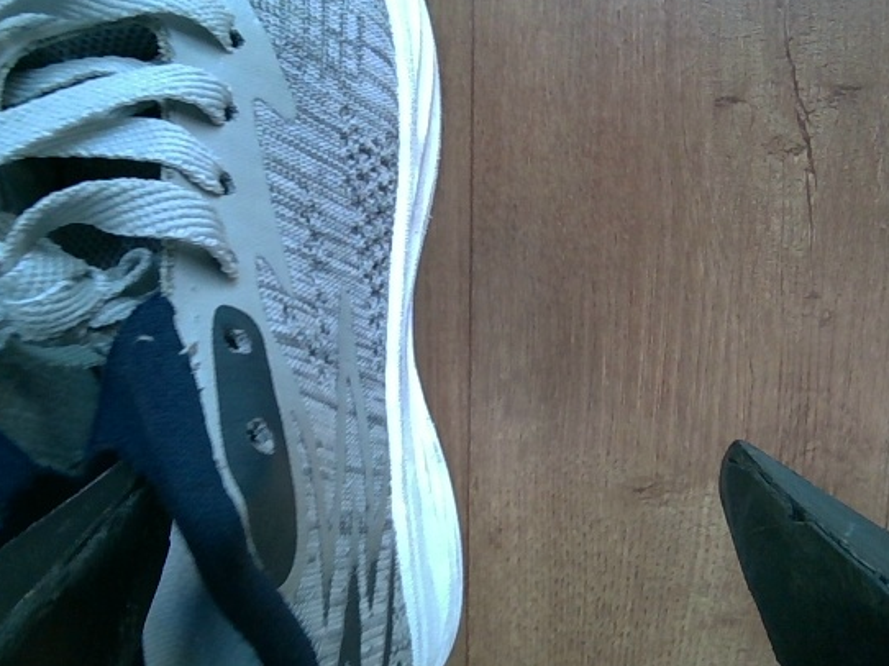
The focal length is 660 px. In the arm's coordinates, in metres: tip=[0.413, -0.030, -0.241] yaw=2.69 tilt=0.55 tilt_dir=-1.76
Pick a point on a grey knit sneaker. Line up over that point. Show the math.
Grey knit sneaker: pixel (205, 132)
Spot straight below the gripper: (470, 395)
Error right in the image ≈ -0.037 m
Error up in the image ≈ 0.049 m
Image right, in the arm's axes = (cos(yaw), sin(yaw)) = (cos(2.69), sin(2.69)) = (-0.900, 0.436)
Image up, in the arm's axes = (-sin(yaw), cos(yaw)) = (-0.436, -0.900)
Move = error right × image right + error up × image up = -0.037 × (-0.900, 0.436) + 0.049 × (-0.436, -0.900) = (0.012, -0.060) m
Target = tip + move = (0.413, -0.030) + (0.012, -0.060) = (0.425, -0.090) m
Distance to move = √(0.012² + (-0.060)²) = 0.061 m
Lined up before the move (within 0.02 m)? 0.061 ≥ 0.02, so no
